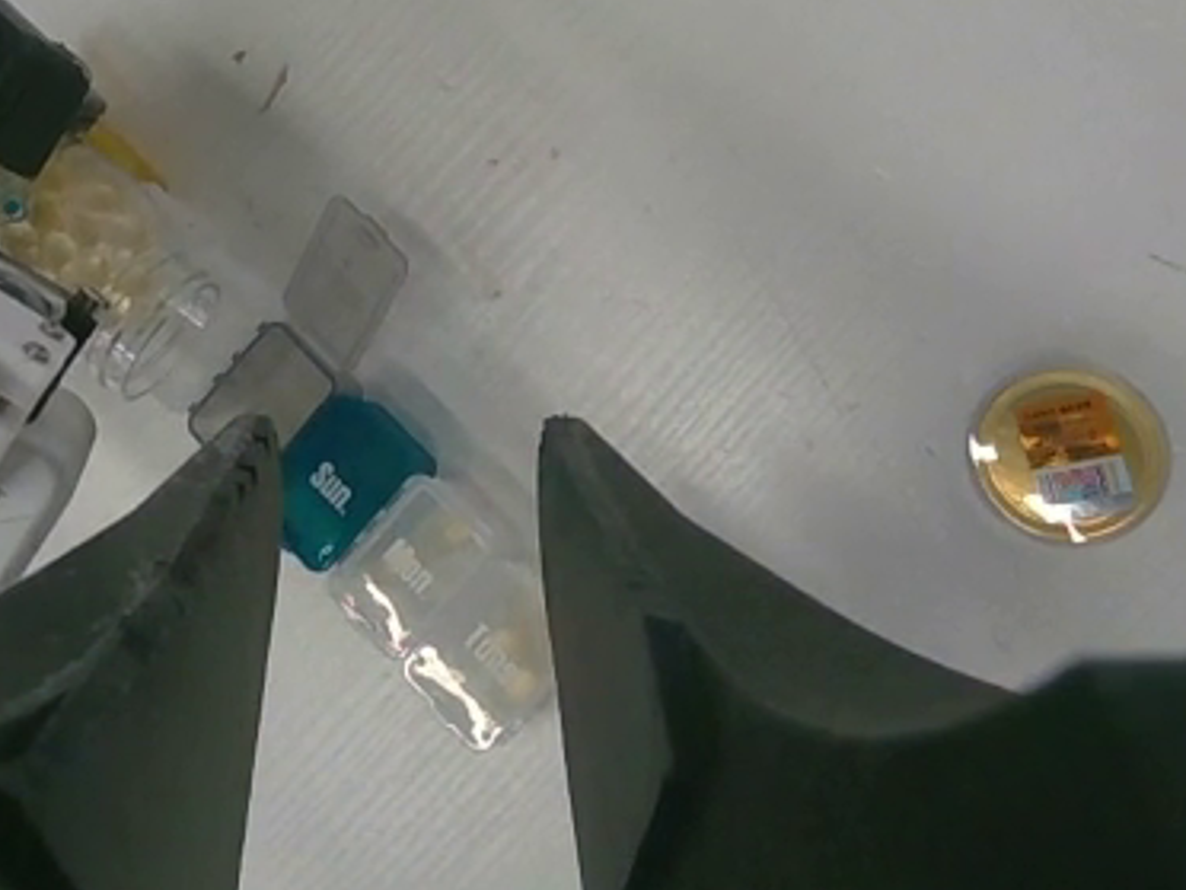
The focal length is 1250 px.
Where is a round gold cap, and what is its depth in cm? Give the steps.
Location: (1066, 445)
Edge pixels: (1069, 371), (1069, 543)
Apparent size = 543 - 371 = 172 px
True size: about 3.6 cm
Depth = focal length * true size / apparent size = 1250 * 3.6 / 172 = 26.2 cm
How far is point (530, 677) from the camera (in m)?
0.290
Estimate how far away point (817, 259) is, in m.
0.297
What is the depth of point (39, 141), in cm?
20.7
